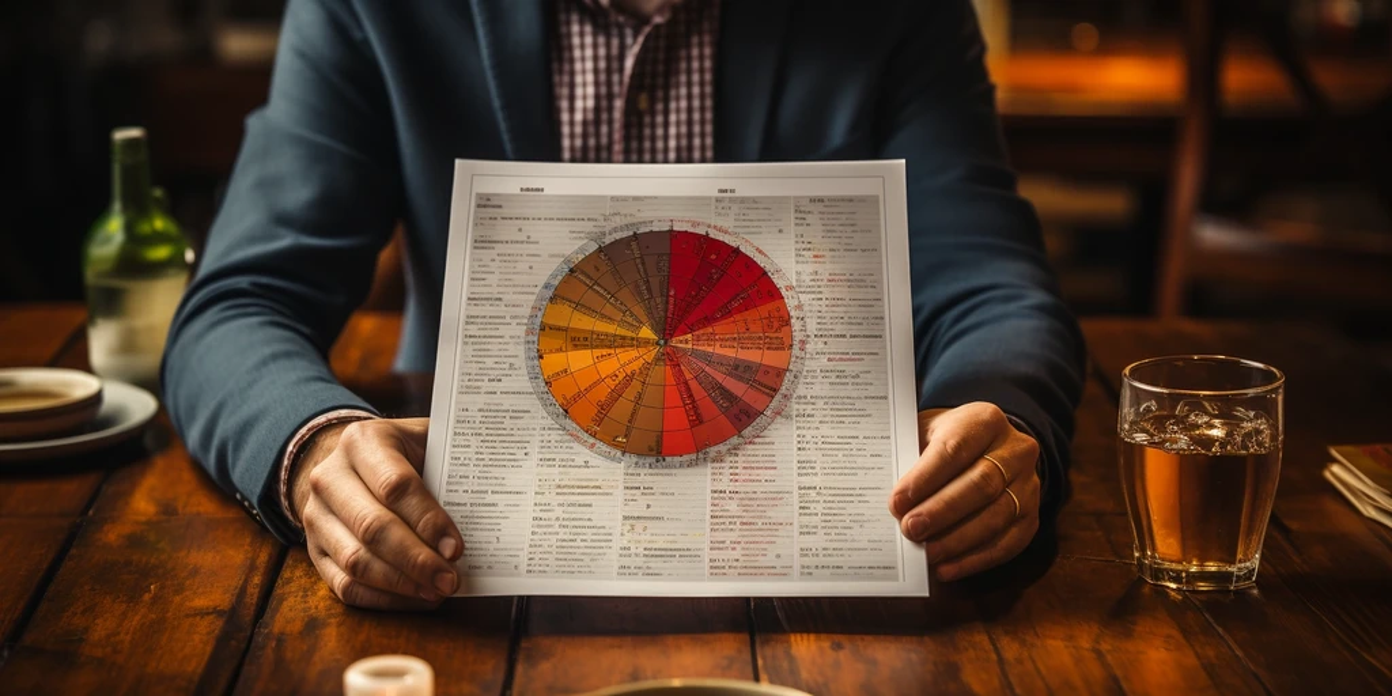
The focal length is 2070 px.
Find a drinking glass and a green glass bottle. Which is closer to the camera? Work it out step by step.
Drinking glass: pixel (1201, 466), depth ≈ 102.5 cm
Green glass bottle: pixel (132, 271), depth ≈ 136.4 cm
Compare the depths: 102.5 < 136.4
Answer: drinking glass
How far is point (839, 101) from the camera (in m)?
1.384
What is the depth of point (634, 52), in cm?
136.4
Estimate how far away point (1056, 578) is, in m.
1.056
